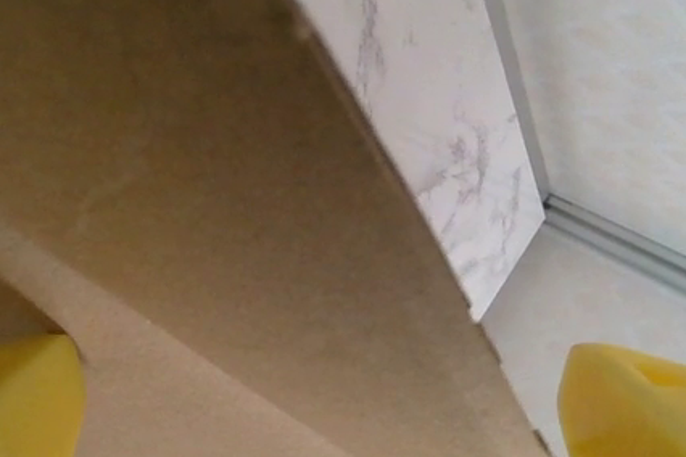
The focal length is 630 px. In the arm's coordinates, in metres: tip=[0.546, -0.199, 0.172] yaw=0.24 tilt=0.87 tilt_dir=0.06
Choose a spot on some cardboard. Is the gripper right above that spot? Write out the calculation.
Cardboard: pixel (335, 377)
Where the gripper would land: (323, 370)
Error right in the image ≈ 0.000 m
Error up in the image ≈ 0.001 m
Image right, in the arm's axes = (cos(yaw), sin(yaw)) = (cos(0.24), sin(0.24)) = (0.971, 0.238)
Image up, in the arm's axes = (-sin(yaw), cos(yaw)) = (-0.238, 0.971)
Move = error right × image right + error up × image up = 0.000 × (0.971, 0.238) + 0.001 × (-0.238, 0.971) = (0.000, 0.001) m
New position = tip + move = (0.546, -0.199) + (0.000, 0.001) = (0.546, -0.198) m
Length of the move = √(0.000² + 0.001²) = 0.001 m
Lined up (within 0.02 m)? 0.001 < 0.02, so yes
